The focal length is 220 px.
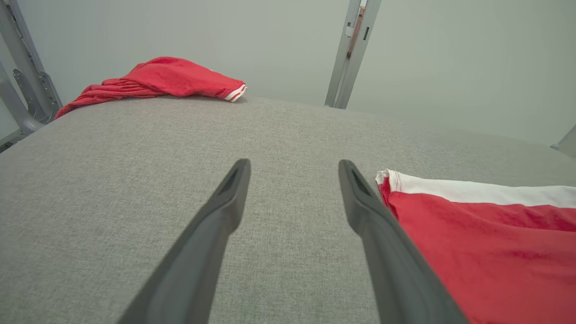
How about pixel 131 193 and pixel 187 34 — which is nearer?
pixel 131 193

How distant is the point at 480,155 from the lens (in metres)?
0.370

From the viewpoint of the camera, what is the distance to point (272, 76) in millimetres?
726

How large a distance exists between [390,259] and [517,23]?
0.946 meters

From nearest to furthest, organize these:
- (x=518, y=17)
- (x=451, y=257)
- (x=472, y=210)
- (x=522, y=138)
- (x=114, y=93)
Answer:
(x=451, y=257) < (x=472, y=210) < (x=114, y=93) < (x=518, y=17) < (x=522, y=138)

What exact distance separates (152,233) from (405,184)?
0.265 m

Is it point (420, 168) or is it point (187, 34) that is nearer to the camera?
point (420, 168)

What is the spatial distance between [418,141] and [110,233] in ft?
1.416

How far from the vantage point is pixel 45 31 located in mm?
634

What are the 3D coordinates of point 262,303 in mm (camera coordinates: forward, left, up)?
(160, 19, -110)

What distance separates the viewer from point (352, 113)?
44.9 centimetres

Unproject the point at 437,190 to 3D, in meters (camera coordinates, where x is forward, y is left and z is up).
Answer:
(0.256, -0.177, -0.043)

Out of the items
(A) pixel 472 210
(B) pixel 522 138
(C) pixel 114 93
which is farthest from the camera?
(B) pixel 522 138

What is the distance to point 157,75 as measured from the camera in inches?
15.02

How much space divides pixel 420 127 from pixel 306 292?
0.394 metres

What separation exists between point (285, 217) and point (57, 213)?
0.677 feet

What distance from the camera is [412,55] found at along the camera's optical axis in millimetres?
669

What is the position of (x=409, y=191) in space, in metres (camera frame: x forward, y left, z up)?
(0.253, -0.141, -0.044)

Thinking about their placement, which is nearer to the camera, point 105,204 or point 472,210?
point 105,204

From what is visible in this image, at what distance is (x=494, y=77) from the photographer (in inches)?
27.65

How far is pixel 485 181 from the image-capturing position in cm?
30.4

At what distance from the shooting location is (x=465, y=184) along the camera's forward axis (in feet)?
0.875

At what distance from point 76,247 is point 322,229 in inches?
8.16
